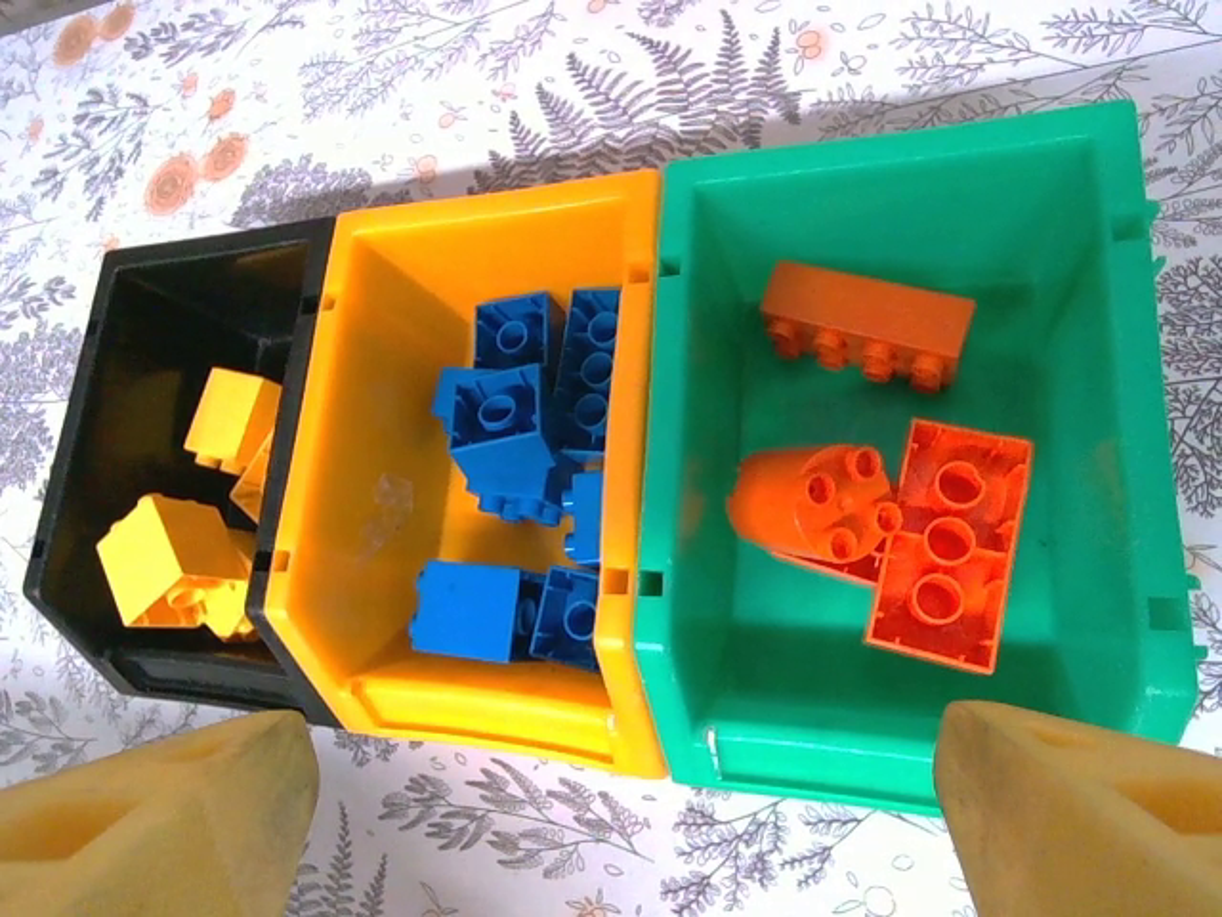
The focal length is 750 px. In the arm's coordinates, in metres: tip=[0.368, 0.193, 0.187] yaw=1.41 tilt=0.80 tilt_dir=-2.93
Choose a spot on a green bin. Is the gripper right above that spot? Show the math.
Green bin: pixel (764, 650)
Spot straight below the gripper: (795, 705)
Offset right in the image ~ -0.013 m
Offset up in the image ~ 0.016 m
Image right, in the arm's axes = (cos(yaw), sin(yaw)) = (cos(1.41), sin(1.41)) = (0.160, 0.987)
Image up, in the arm's axes = (-sin(yaw), cos(yaw)) = (-0.987, 0.160)
Move = offset right * image right + offset up * image up = -0.013 * (0.160, 0.987) + 0.016 * (-0.987, 0.160) = (-0.018, -0.010) m
New position = tip + move = (0.368, 0.193) + (-0.018, -0.010) = (0.350, 0.183) m
Distance to move = sqrt((-0.018)**2 + (-0.010)**2) = 0.021 m
Lined up (within 0.02 m)? 0.021 >= 0.02, so no
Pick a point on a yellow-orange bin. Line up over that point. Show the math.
Yellow-orange bin: pixel (363, 251)
Spot straight below the gripper: (795, 705)
Offset right in the image ~ -0.127 m
Offset up in the image ~ 0.153 m
Image right, in the arm's axes = (cos(yaw), sin(yaw)) = (cos(1.41), sin(1.41)) = (0.160, 0.987)
Image up, in the arm's axes = (-sin(yaw), cos(yaw)) = (-0.987, 0.160)
Move = offset right * image right + offset up * image up = -0.127 * (0.160, 0.987) + 0.153 * (-0.987, 0.160) = (-0.171, -0.101) m
New position = tip + move = (0.368, 0.193) + (-0.171, -0.101) = (0.197, 0.092) m
Distance to move = sqrt((-0.171)**2 + (-0.101)**2) = 0.199 m
Already lined up (within 0.02 m)? 0.199 >= 0.02, so no
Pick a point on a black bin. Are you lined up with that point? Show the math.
Black bin: pixel (115, 323)
Spot straight below the gripper: (795, 705)
Offset right in the image ~ -0.251 m
Offset up in the image ~ 0.150 m
Image right, in the arm's axes = (cos(yaw), sin(yaw)) = (cos(1.41), sin(1.41)) = (0.160, 0.987)
Image up, in the arm's axes = (-sin(yaw), cos(yaw)) = (-0.987, 0.160)
Move = offset right * image right + offset up * image up = -0.251 * (0.160, 0.987) + 0.150 * (-0.987, 0.160) = (-0.188, -0.224) m
New position = tip + move = (0.368, 0.193) + (-0.188, -0.224) = (0.180, -0.031) m
Distance to move = sqrt((-0.188)**2 + (-0.224)**2) = 0.292 m
Lined up (within 0.02 m)? 0.292 >= 0.02, so no
